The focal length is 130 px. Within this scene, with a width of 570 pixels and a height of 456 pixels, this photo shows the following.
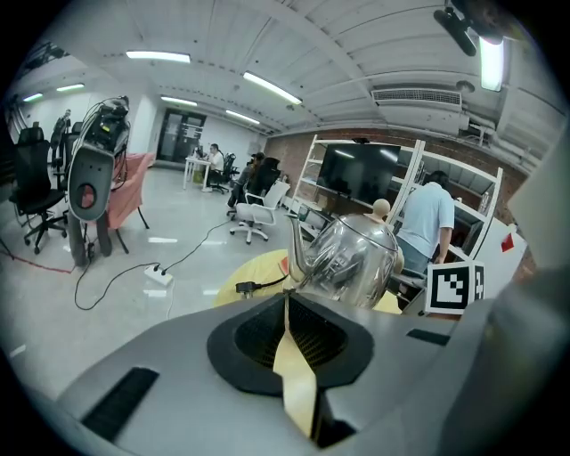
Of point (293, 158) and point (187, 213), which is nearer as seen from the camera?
point (187, 213)

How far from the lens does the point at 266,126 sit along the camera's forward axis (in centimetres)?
462.3

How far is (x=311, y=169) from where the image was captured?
315.8cm

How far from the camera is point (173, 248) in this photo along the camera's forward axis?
1.121m

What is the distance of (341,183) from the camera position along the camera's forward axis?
1757 mm

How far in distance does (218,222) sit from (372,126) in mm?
3309

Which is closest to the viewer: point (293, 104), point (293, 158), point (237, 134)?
point (293, 104)

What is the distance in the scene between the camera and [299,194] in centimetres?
367.4

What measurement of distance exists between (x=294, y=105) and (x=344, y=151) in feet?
8.120

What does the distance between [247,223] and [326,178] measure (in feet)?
4.689

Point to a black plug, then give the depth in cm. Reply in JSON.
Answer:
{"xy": [245, 287], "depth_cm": 22.0}

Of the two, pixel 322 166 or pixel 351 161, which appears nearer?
pixel 351 161

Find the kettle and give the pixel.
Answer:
[353, 259]

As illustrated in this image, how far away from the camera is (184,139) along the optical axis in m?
3.974

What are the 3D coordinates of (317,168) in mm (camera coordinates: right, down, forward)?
(771, -1406, 3048)

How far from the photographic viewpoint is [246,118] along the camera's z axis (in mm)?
3681

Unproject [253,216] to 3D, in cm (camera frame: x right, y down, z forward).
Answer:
(-37.4, -11.7, 153.4)

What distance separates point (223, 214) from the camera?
2.246 meters

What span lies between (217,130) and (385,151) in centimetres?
580.1
